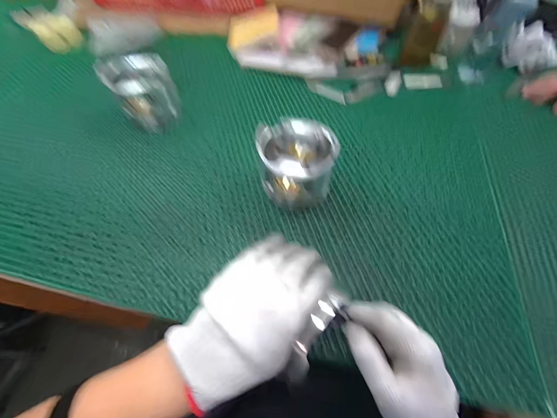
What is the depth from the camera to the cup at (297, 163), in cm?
37.9
